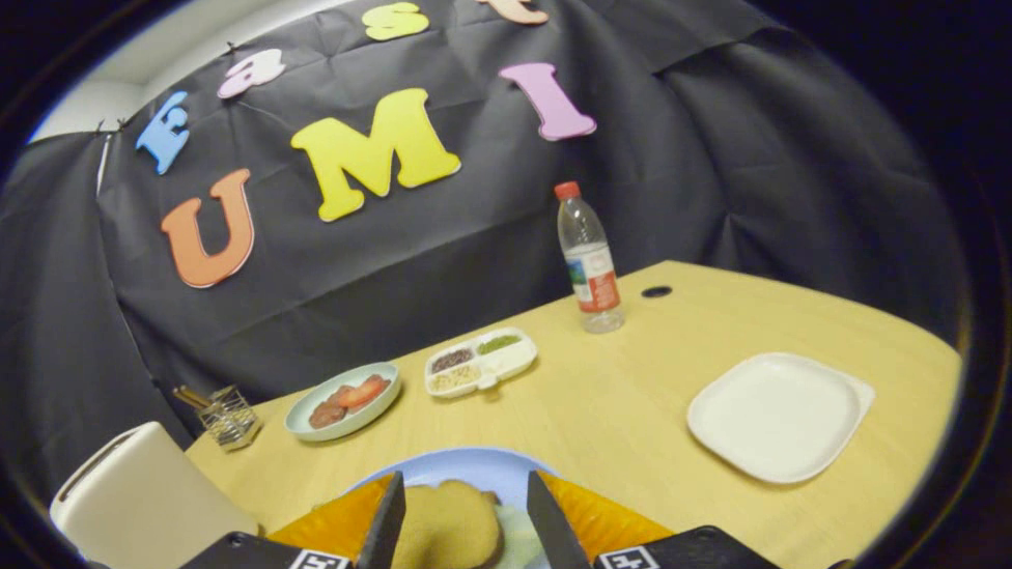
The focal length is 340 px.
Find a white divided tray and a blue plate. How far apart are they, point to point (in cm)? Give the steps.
White divided tray: pixel (494, 366), depth ≈ 44.7 cm
Blue plate: pixel (494, 470), depth ≈ 22.9 cm
Difference across the image ≈ 6.5 cm
Depth difference = 44.7 - 22.9 = 21.8 cm
Total distance = √(difference across the image² + depth difference²) = √(6.5² + 21.8²) = 22.7 cm
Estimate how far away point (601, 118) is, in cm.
67.8
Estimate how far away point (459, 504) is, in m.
0.169
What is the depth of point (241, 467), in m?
0.376
